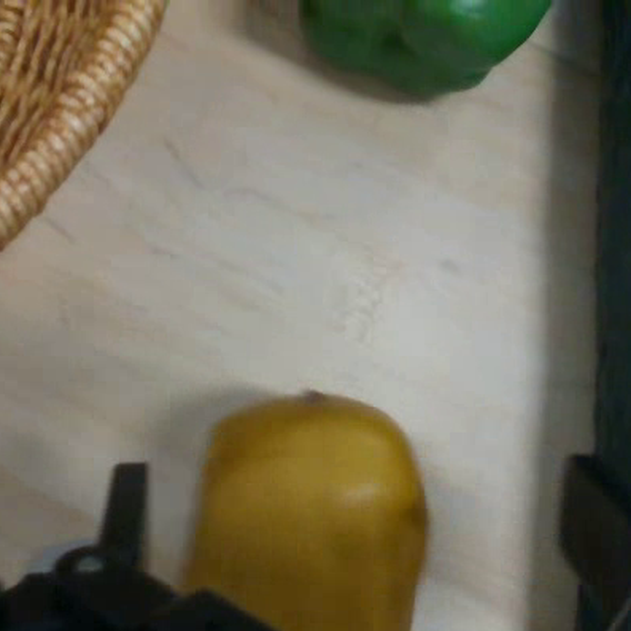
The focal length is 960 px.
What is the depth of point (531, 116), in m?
0.267
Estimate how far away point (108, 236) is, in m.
0.261
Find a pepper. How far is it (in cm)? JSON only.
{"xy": [429, 48], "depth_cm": 23.3}
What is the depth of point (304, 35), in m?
0.269
